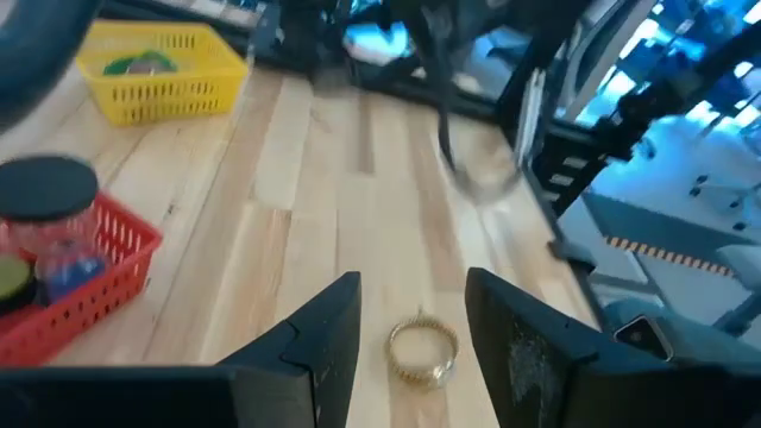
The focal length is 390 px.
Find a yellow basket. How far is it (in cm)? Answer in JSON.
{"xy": [138, 99], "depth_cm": 37.3}
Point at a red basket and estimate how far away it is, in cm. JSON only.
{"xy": [38, 328], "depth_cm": 19.9}
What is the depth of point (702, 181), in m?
3.11
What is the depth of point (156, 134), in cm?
39.1
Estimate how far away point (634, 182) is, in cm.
273.1
